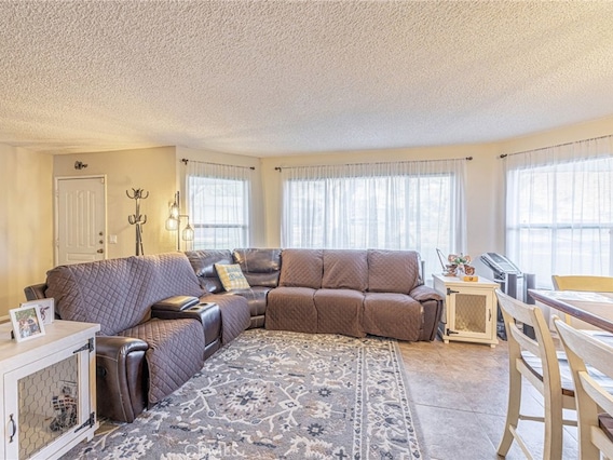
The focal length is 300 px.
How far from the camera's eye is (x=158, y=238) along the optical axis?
14.1 feet

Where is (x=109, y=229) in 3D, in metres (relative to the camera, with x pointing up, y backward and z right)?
(0.01, -4.40, -3.05)

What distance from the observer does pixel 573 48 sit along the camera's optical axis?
197cm

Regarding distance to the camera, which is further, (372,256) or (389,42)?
(372,256)

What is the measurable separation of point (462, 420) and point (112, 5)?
126 inches

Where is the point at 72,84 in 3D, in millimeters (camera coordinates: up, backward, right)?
(1167, -2274, -1880)

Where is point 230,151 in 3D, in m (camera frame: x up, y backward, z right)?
(1.24, -4.61, -1.21)

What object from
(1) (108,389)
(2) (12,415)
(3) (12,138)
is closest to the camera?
(2) (12,415)

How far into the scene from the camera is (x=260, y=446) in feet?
5.63

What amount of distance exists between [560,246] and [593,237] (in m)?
0.30

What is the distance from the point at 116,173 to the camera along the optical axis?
4.41 meters

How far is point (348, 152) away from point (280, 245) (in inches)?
74.0

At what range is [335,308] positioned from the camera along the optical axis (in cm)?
352

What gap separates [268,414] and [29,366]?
54.9 inches

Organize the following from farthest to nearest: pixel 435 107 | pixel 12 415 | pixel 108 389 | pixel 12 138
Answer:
pixel 12 138 → pixel 435 107 → pixel 108 389 → pixel 12 415

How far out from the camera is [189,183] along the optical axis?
4349mm

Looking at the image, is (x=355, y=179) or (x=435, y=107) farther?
(x=355, y=179)

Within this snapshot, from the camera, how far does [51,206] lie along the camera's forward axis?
458 cm

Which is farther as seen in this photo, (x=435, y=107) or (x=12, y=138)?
(x=12, y=138)

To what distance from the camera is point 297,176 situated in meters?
4.88

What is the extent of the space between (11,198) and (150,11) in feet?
14.4

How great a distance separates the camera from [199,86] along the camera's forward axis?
2372 millimetres

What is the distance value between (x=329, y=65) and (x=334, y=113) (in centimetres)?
96
